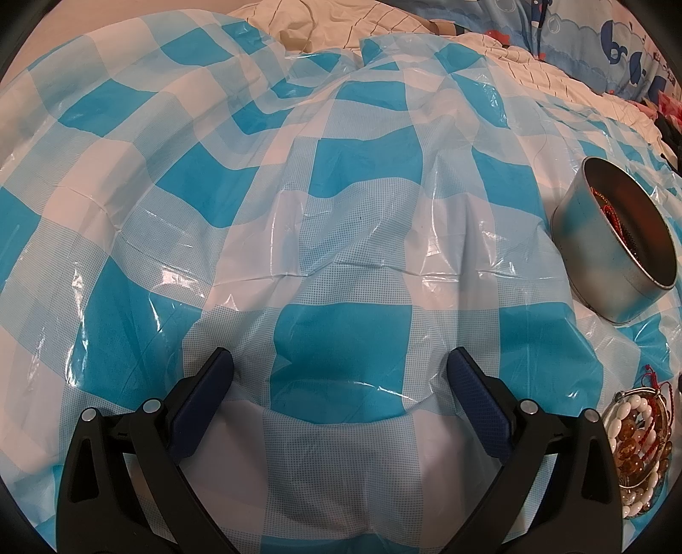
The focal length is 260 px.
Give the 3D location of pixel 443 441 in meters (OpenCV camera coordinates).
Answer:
(0.040, 0.063, 0.080)

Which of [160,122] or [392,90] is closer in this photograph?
[160,122]

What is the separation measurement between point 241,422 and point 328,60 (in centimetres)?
44.9

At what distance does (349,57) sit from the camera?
31.1cm

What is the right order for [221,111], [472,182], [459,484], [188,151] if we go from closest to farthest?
[459,484] < [472,182] < [188,151] < [221,111]

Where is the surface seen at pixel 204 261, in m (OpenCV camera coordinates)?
(-0.066, -0.008, 0.116)

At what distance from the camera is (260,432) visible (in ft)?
0.27

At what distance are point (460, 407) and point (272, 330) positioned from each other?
0.269 ft

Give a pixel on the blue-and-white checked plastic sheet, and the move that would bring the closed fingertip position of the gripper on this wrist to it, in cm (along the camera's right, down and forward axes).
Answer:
(341,212), offset (0.1, -5.9, -3.5)

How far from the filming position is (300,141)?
131 mm

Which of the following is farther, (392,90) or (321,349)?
(392,90)

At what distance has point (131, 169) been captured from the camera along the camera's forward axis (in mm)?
96

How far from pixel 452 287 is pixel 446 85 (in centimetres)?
17.7

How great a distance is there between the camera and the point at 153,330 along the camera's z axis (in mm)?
93

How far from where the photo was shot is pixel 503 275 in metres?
0.09

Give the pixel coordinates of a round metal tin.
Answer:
(614, 252)

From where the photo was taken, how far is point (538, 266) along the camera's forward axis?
0.09 meters

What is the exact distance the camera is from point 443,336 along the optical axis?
0.10 m

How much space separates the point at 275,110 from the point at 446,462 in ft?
1.04
